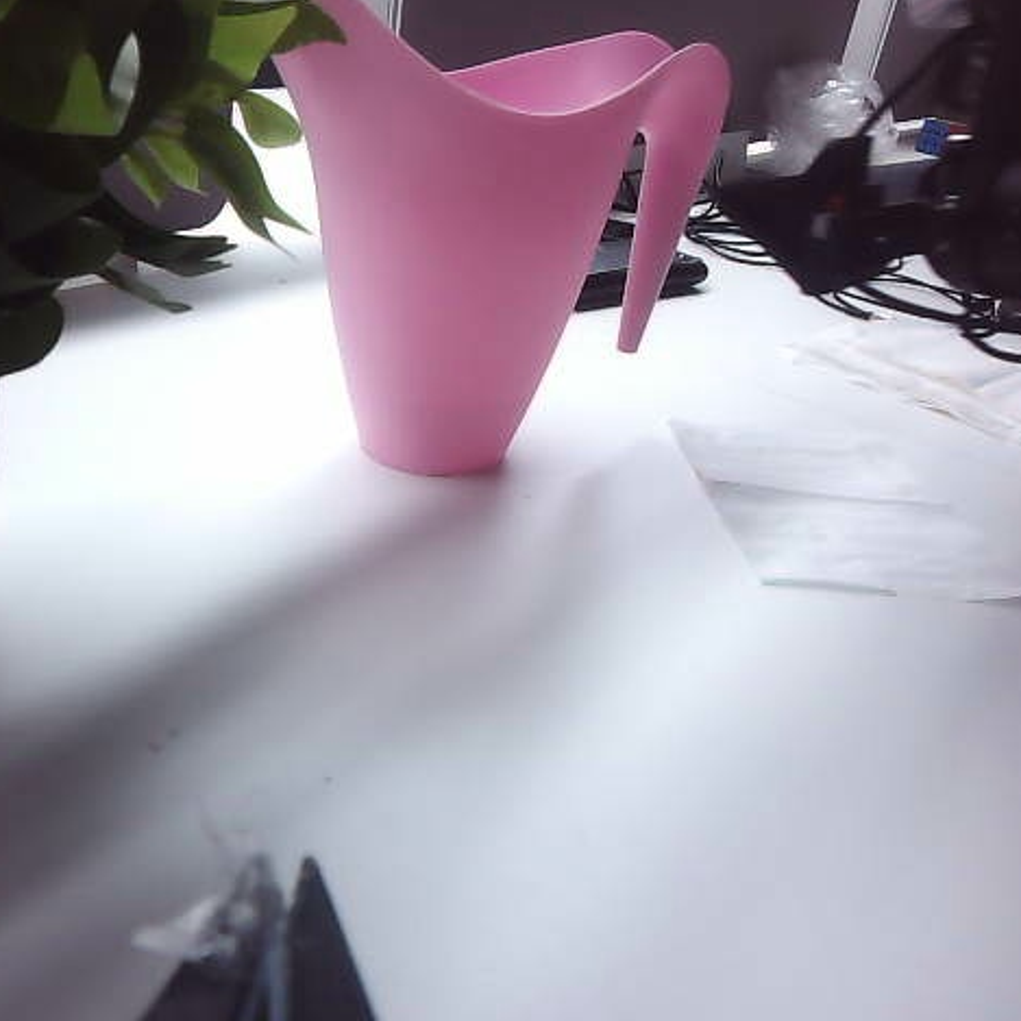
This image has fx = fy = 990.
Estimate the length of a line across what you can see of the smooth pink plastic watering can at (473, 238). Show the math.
True size ≈ 22.5 cm
Edge pixels: (430, 474), (506, 59)
Size in the image = √((506 - 430)² + (474 - 59)²) = 422 px
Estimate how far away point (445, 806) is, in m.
0.312
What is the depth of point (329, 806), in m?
0.308
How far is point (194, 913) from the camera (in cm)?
27.0
